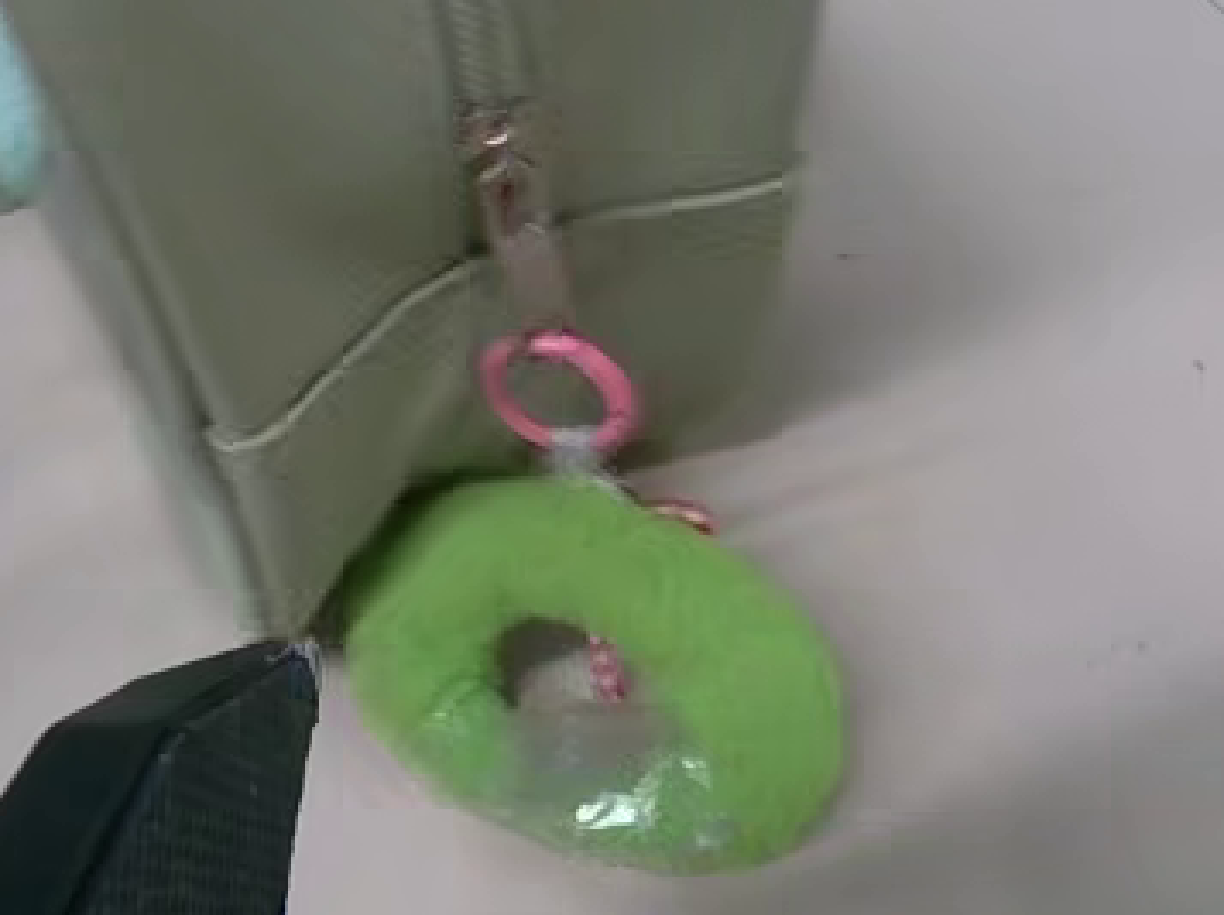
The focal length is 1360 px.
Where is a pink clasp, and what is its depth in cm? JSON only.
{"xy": [546, 347], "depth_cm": 19.0}
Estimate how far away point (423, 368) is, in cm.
18.5
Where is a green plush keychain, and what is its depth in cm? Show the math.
Location: (697, 755)
Edge pixels: (423, 515), (842, 748)
Apparent span = sqrt((842 - 423)^2 + (748 - 515)^2) = 479 px
Actual span ≈ 7.1 cm
Distance from the camera = focal length * actual span / apparent span = 1360 * 7.1 / 479 = 20.2 cm
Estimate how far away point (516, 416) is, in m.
0.196
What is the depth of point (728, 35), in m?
0.172
